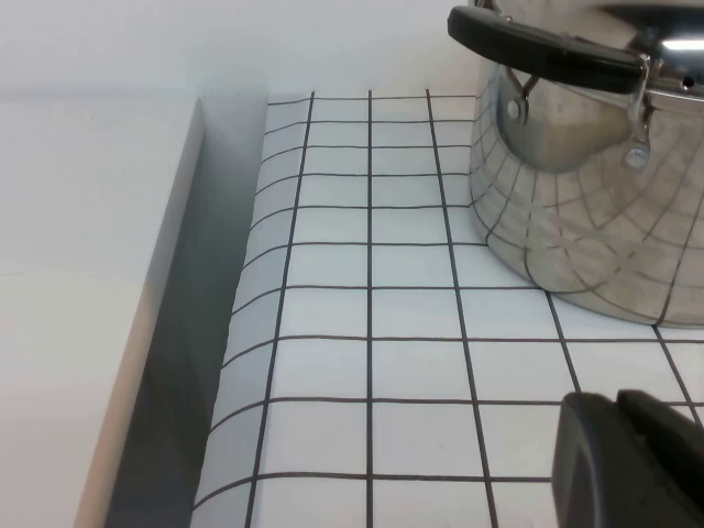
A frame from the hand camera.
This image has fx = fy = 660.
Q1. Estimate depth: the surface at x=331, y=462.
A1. The surface at x=331, y=462 sits about 29.2 centimetres away.

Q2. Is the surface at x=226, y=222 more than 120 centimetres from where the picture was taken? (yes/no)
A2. no

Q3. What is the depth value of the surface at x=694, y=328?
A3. 34.3 centimetres.

